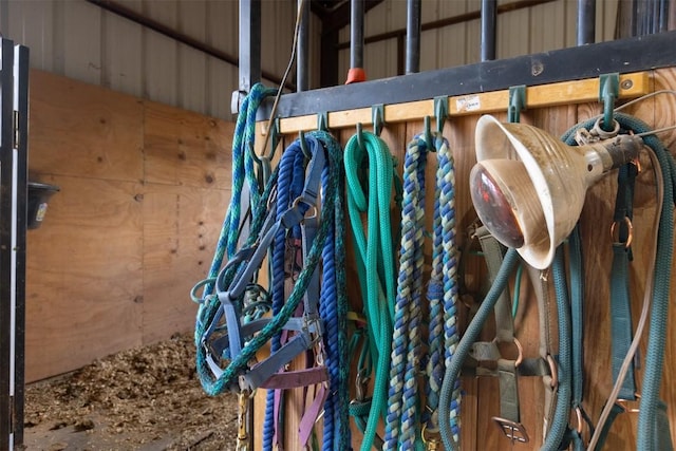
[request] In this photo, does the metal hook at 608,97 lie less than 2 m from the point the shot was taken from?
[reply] Yes
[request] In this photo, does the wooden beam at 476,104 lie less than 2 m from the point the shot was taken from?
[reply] Yes
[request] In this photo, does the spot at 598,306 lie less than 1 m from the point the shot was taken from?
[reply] Yes
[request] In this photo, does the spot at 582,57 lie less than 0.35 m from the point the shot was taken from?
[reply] No
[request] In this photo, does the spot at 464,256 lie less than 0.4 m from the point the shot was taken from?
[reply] No
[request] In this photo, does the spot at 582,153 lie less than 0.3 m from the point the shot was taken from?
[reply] No
